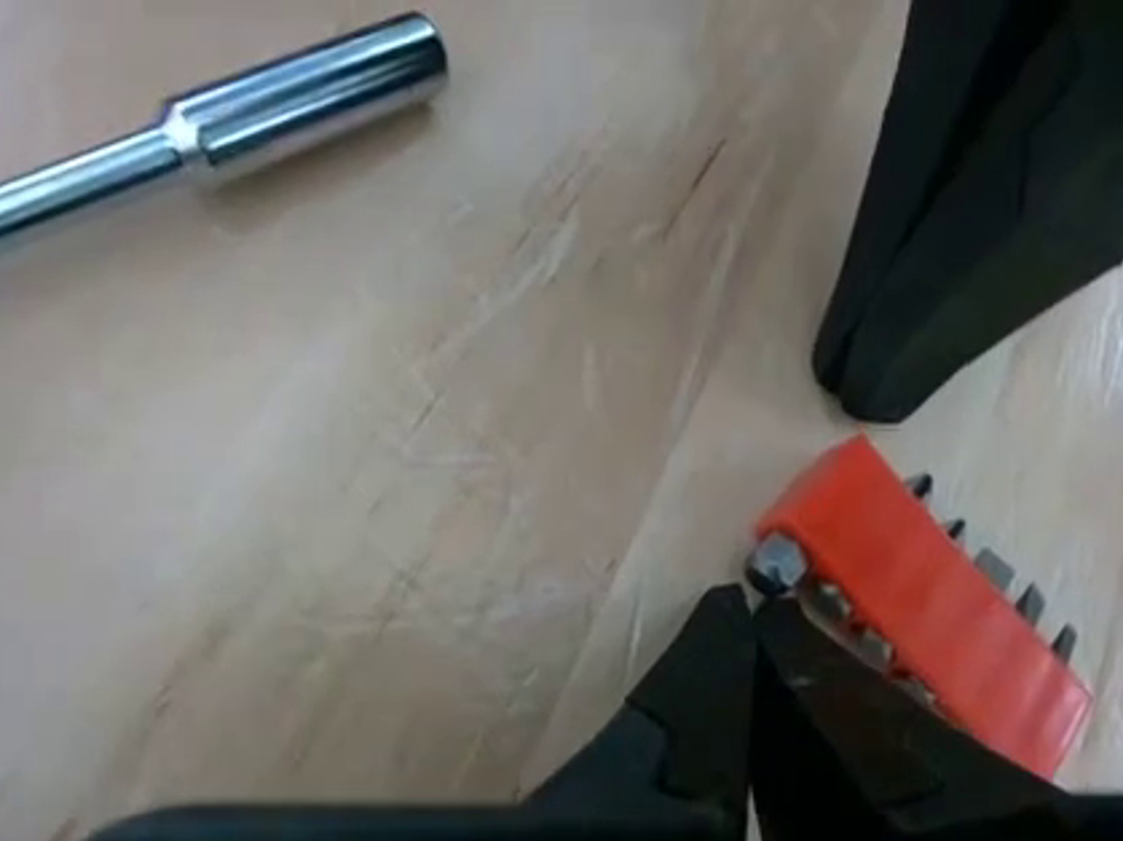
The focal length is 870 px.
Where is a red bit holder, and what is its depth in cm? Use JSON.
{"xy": [848, 512], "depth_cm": 10.2}
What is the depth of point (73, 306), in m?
0.085
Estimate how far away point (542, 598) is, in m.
0.089
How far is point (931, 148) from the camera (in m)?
0.094
